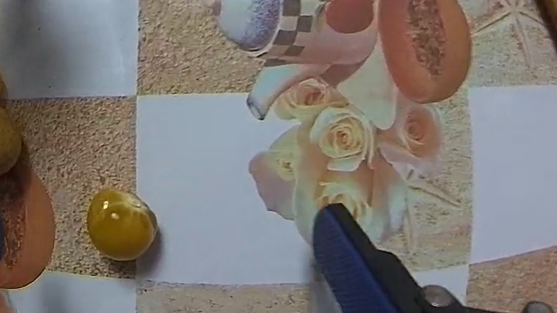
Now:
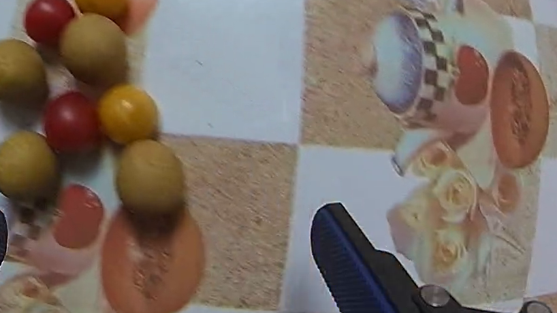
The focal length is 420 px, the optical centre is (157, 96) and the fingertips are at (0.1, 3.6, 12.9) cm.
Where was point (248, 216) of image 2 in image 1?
[90, 175]
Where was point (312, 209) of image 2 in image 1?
[156, 164]
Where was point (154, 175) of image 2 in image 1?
out of view
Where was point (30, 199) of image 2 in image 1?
out of view
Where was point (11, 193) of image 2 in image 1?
out of view
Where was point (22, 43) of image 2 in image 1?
out of view
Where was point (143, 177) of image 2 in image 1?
out of view
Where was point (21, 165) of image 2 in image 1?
out of view
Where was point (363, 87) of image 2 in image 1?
[206, 27]
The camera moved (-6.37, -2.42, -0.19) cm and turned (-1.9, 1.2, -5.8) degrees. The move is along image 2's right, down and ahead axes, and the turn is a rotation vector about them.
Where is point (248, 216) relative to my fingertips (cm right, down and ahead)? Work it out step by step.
Same point in image 1: (90, 175)
Lens distortion: small
Corrected for the turn = (90, 175) rotated by (1.9, -1.2, 5.8) degrees = (74, 153)
Parallax in x = 74 - 248 = -174 px
Pixels from centre = 74 - 157 = -83 px
Depth = (focal length × move right - pixels from centre × move ahead) / parallax = (420 × (-6.37) - (-83) × (-0.19)) / (-174) = (-2675.4 - 15.77) / (-174) = -2691.17 / (-174) = 15.5 cm
Right of the camera ≈ 3.5 cm
Down from the camera ≈ 4.6 cm
Offset = (right, down, depth) - fingertips = (3.5, 4.6, 15.5) - (0.1, 3.6, 12.9) = (3.4, 1.0, 2.6) cm
Between the fingers? no
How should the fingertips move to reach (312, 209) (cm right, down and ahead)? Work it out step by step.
Same point in image 1: (156, 164)
Lens distortion: too large to triangulate
Depth by eye ≈ 14.7 cm
Right of the camera ≈ 5.9 cm
Down from the camera ≈ 4.3 cm
Offset = (right, down, depth) - fingertips = (5.9, 4.3, 14.7) - (0.1, 3.6, 12.9) = (5.8, 0.7, 1.8) cm
Between the fingers? no
